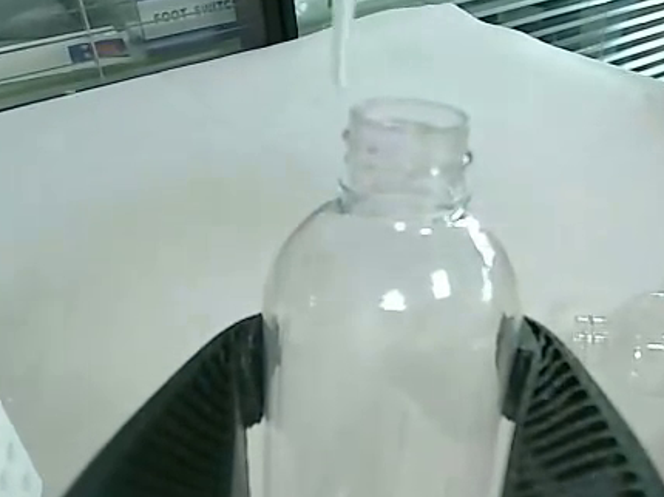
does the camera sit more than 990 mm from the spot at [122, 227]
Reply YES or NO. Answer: NO
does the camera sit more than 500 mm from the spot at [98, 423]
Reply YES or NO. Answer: NO
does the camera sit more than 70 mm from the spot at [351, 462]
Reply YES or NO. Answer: YES
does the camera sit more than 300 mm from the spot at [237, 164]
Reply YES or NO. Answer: YES
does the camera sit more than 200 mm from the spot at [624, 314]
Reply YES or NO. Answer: YES
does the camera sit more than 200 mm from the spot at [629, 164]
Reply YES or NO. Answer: YES
